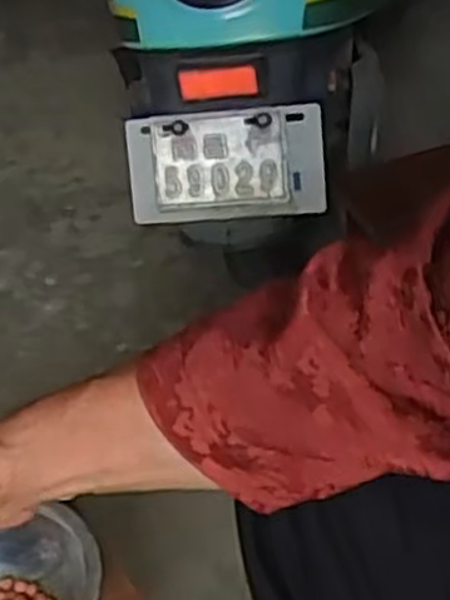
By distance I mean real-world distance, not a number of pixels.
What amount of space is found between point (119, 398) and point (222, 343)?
56mm

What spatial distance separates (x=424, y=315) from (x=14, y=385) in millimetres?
908

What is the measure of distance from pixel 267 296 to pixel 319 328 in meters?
0.043

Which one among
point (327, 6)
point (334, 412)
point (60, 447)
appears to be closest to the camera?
point (334, 412)

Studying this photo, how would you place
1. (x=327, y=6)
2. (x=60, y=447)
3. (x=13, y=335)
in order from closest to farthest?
(x=60, y=447) < (x=327, y=6) < (x=13, y=335)

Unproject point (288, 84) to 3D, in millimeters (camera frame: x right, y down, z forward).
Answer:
(73, -246, 1036)

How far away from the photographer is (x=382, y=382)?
15.32 inches

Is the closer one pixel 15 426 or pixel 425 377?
pixel 425 377

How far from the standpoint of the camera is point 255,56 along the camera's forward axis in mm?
981

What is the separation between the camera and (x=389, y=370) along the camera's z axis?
15.22 inches

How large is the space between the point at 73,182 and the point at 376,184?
70.2 centimetres

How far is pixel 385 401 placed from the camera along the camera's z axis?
37.3 cm

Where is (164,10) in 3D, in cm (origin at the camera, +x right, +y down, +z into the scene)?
(-6.4, -31.2, 98.1)

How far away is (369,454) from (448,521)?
0.210 ft

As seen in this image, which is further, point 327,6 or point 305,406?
point 327,6

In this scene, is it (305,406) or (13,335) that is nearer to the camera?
(305,406)

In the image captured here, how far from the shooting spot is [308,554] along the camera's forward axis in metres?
0.424

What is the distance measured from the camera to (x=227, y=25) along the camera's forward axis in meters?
0.950

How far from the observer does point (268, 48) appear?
97.2 centimetres

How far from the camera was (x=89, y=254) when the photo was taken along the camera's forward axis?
141.4 centimetres

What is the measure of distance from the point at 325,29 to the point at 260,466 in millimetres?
702

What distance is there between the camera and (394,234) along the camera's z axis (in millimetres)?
1098

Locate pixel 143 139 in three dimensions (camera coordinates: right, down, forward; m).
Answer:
(-0.088, -0.175, 1.001)
